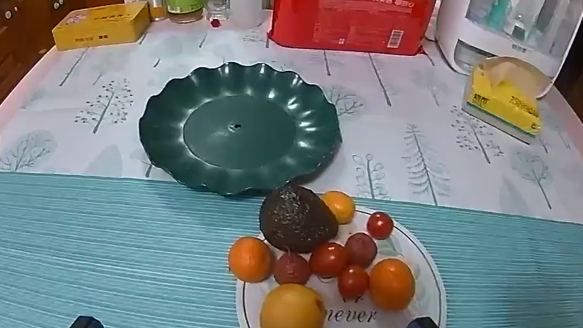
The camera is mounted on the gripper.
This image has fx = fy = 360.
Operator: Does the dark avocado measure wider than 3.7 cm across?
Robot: Yes
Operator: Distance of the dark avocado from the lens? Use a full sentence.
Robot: The dark avocado lies at roughly 31.0 cm from the camera.
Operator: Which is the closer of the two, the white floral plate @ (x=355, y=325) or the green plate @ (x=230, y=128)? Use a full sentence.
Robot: Of the white floral plate @ (x=355, y=325) and the green plate @ (x=230, y=128), the camera is closer to the white floral plate.
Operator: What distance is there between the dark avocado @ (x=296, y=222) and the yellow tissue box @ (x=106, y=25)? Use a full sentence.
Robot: The straight-line distance between the dark avocado @ (x=296, y=222) and the yellow tissue box @ (x=106, y=25) is 53.2 cm.
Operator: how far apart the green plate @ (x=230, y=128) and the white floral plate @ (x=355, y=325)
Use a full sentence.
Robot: The green plate @ (x=230, y=128) and the white floral plate @ (x=355, y=325) are 27.1 cm apart.
